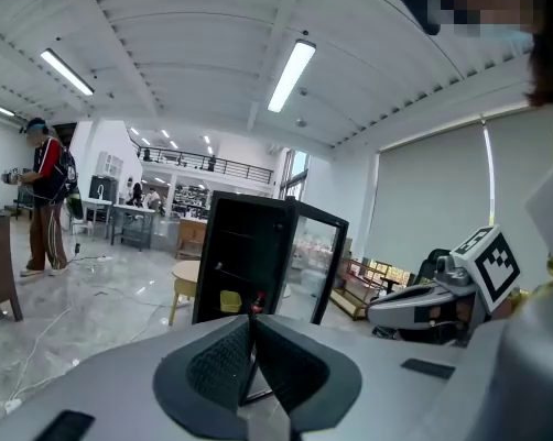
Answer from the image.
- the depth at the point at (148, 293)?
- 1.29 m
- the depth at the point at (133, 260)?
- 1.88 m
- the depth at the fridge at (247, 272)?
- 0.77 m
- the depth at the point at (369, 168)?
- 2.50 m
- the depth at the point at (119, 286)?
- 1.18 m
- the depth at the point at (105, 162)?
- 2.93 m
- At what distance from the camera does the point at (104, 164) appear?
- 2.91 m
